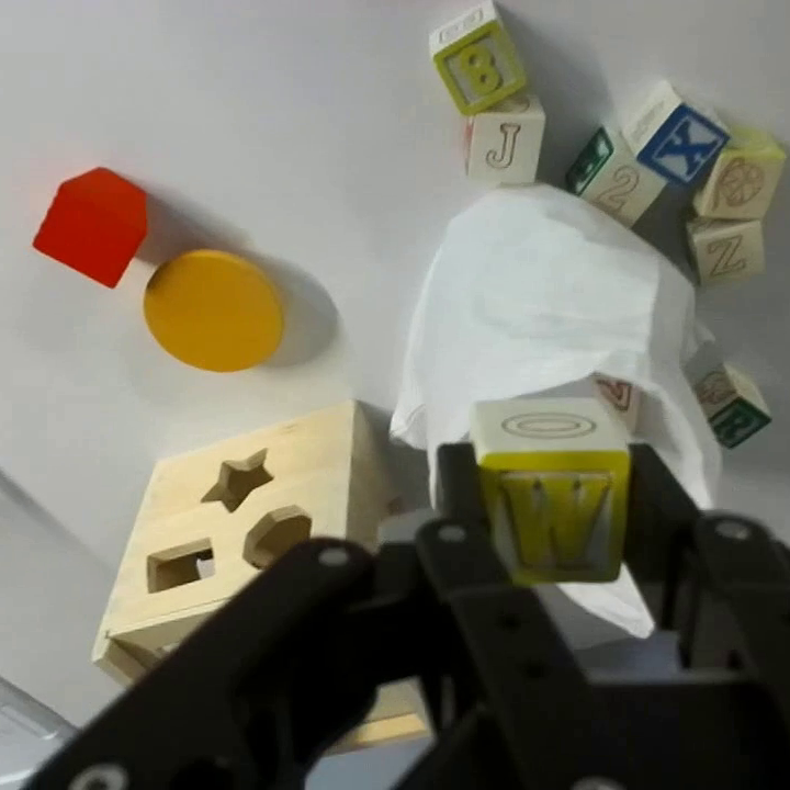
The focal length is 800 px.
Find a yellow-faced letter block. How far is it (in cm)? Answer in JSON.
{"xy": [557, 516], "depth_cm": 15.7}
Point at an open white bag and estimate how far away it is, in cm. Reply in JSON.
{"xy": [530, 286], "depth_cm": 30.2}
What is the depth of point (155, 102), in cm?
36.6
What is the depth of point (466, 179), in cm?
38.7
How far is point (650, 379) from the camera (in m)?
0.245
